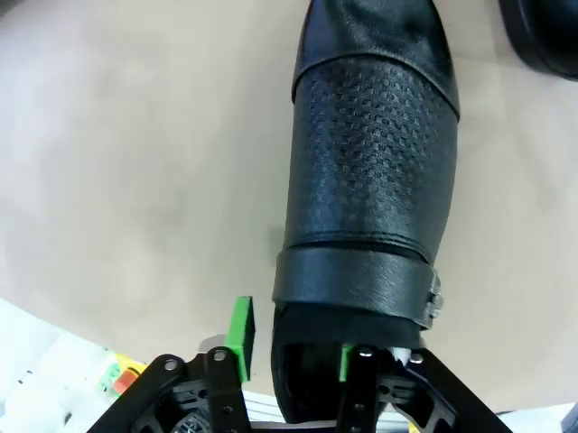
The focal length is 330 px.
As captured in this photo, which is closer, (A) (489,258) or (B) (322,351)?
(B) (322,351)

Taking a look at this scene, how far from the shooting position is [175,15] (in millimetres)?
170

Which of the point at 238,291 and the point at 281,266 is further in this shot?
the point at 238,291

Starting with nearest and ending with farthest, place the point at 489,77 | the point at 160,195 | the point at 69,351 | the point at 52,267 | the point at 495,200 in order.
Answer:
the point at 489,77 → the point at 495,200 → the point at 160,195 → the point at 52,267 → the point at 69,351

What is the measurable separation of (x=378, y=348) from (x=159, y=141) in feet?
0.609

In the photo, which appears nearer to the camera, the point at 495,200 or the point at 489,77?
the point at 489,77

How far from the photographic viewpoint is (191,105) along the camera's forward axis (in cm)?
19.1

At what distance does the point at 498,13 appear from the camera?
12.9cm

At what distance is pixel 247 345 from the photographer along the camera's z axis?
117mm

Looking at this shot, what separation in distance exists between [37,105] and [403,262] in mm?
311

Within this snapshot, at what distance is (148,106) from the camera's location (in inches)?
7.79

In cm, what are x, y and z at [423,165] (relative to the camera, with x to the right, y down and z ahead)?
(5.3, -2.3, 12.1)

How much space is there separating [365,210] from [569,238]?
17.2cm

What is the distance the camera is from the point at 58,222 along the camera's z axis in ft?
0.862

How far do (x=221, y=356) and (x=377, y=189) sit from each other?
81 mm

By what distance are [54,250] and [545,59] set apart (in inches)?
16.79

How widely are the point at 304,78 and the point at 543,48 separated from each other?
0.122 m

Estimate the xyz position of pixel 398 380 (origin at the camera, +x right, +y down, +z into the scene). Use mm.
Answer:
(35, 50, 91)

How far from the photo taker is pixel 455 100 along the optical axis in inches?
5.17

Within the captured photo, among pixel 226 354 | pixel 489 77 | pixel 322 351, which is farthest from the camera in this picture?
pixel 489 77

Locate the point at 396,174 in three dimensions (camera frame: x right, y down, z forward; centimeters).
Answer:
(4.1, -1.8, 11.9)

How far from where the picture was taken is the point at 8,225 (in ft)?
0.956

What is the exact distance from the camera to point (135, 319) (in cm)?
28.5
